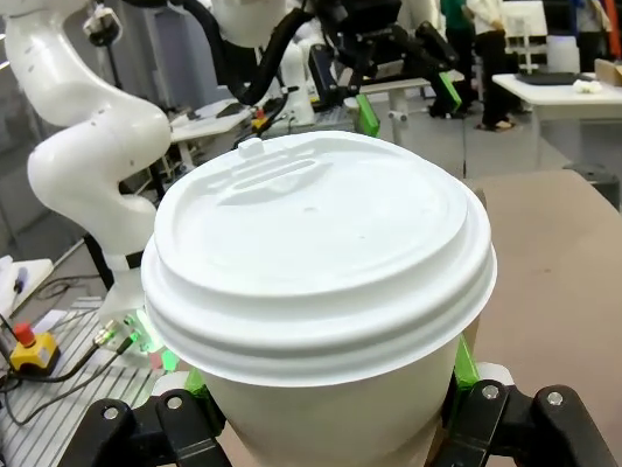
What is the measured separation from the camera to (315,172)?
0.379 ft

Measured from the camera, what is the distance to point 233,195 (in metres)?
0.111

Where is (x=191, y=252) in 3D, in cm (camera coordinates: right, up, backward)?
(-2.6, -0.4, -9.2)

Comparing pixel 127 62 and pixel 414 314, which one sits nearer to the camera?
pixel 414 314

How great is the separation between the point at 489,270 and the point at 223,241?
62 millimetres

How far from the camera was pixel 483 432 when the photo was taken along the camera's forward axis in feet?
0.298

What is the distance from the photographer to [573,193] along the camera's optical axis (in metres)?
0.607

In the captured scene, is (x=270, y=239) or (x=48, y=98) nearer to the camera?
(x=270, y=239)

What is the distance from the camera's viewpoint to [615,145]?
10.164ft

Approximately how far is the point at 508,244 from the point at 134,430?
532mm

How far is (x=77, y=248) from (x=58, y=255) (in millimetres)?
192

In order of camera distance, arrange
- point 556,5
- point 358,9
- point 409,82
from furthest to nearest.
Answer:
point 556,5 > point 409,82 > point 358,9

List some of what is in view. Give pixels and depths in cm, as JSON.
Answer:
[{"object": "white lid", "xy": [315, 244], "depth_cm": 8.9}]

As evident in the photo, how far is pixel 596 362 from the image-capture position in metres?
0.318

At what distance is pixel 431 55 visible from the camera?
15.89 inches

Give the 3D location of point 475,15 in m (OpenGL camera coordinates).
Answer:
(1.548, 2.044, -3.427)

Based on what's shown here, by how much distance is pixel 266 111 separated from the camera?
232.5 cm

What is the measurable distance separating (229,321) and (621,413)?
1.158 feet
